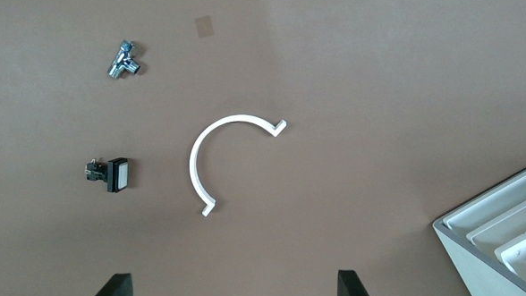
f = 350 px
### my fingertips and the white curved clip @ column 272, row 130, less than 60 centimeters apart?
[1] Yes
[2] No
[1] Yes

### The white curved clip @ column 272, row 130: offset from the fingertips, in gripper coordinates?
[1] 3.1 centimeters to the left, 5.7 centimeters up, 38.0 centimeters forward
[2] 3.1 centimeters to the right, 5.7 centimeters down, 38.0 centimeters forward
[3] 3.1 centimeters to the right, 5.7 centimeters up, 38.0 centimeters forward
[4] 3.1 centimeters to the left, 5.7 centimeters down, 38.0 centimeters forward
[3] 3.1 centimeters to the right, 5.7 centimeters up, 38.0 centimeters forward

